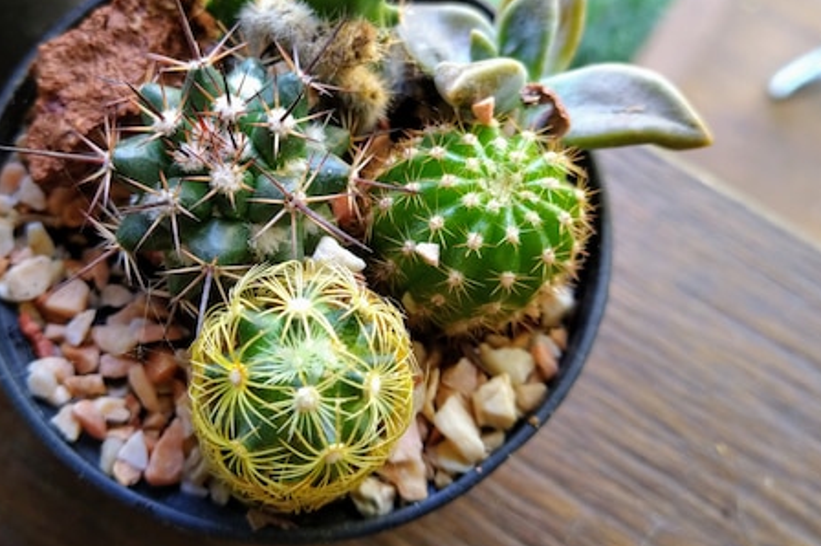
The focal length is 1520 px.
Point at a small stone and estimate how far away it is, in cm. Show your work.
Location: (460, 427)
Opposite edges: (446, 400), (479, 460)
Apparent size = √((479 − 446)² + (460 − 400)²) = 68 px
True size ≈ 1.2 cm
Distance = focal length × true size ÷ apparent size = 1520 × 1.2 ÷ 68 = 26.8 cm
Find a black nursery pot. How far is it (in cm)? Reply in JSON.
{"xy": [202, 510], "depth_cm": 24.9}
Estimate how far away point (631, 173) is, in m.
0.321
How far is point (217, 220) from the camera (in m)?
0.233
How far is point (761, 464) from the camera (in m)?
0.292
